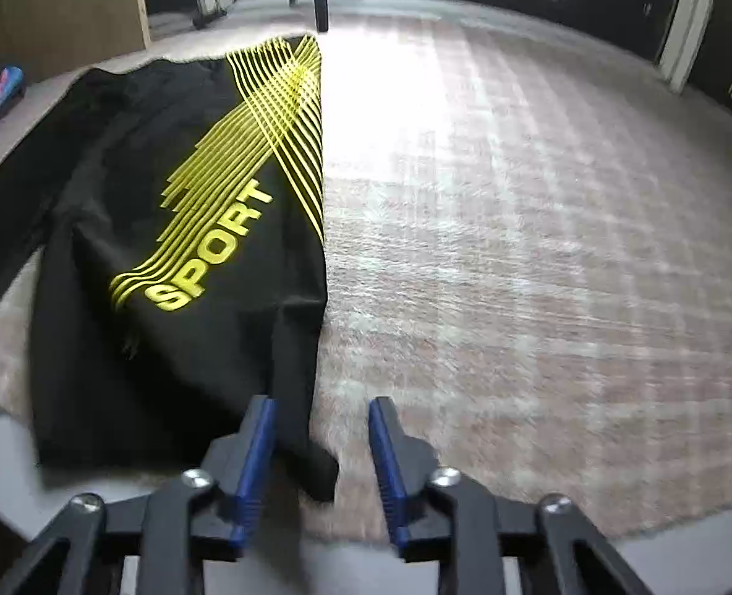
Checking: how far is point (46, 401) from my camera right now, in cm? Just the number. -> 15.9
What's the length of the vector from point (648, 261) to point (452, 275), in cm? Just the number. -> 17.7
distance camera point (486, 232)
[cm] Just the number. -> 24.5
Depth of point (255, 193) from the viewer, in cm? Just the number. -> 24.6
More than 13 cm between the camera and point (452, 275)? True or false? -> True.
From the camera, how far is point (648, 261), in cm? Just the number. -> 24.3
